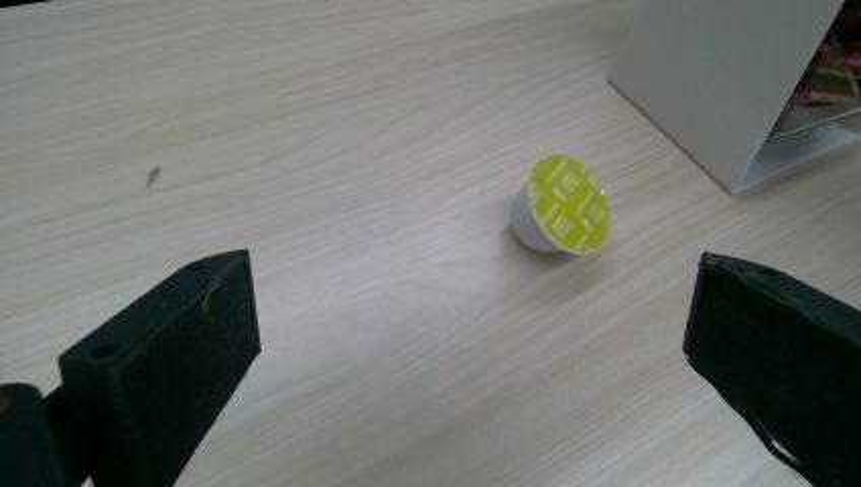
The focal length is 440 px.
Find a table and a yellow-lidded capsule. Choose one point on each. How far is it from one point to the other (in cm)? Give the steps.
Table: at (307, 153), depth ≈ 27.3 cm
Yellow-lidded capsule: at (563, 203), depth ≈ 22.3 cm
Offset in the image plane ≈ 14.8 cm
Depth offset = 27.3 − 22.3 = 5.0 cm
Distance = √(offset in the image plane² + depth offset²) = √(14.8² + 5.0²) = 15.6 cm
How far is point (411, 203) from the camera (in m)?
0.26
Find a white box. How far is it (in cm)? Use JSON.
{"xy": [723, 70], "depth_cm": 25.8}
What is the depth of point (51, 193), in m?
0.24
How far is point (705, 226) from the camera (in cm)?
26.4
